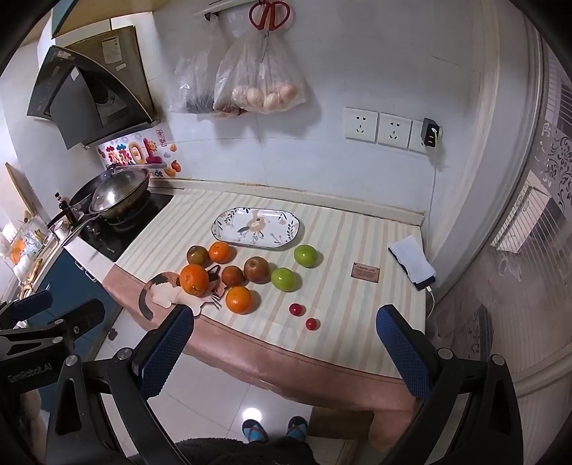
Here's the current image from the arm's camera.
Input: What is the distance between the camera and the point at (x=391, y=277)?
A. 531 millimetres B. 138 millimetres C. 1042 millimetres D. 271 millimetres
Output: A
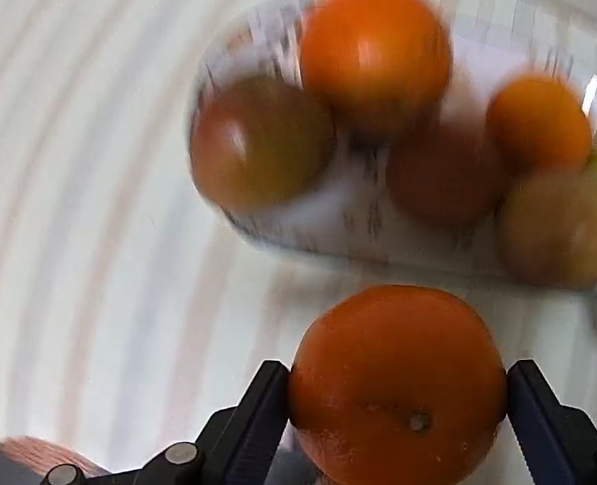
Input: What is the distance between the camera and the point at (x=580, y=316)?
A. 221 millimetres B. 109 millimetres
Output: A
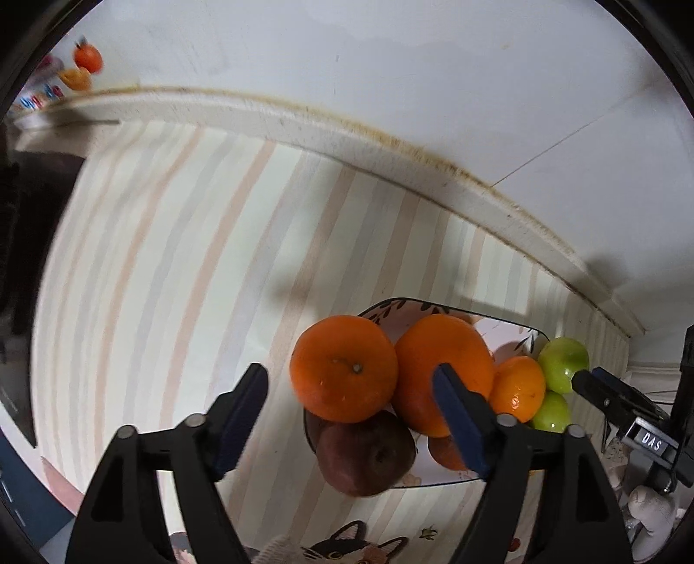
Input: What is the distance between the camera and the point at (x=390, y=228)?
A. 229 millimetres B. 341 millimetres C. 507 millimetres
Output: A
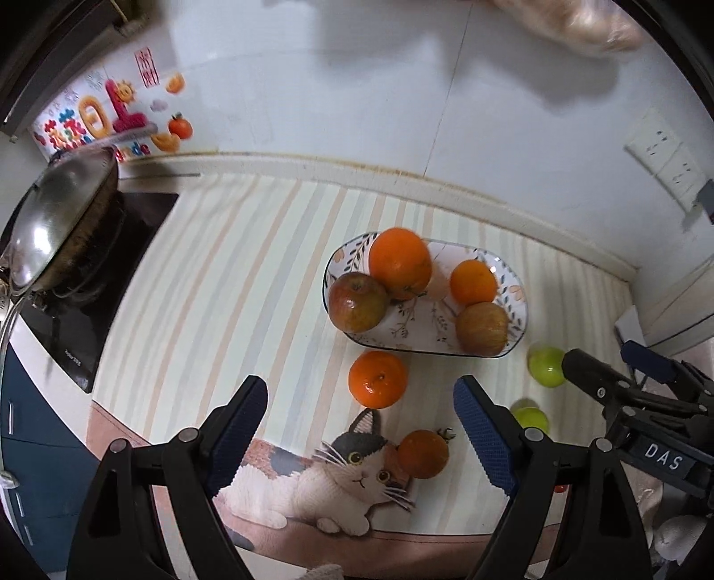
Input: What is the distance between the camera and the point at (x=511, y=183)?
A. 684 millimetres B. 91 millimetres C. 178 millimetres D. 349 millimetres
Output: D
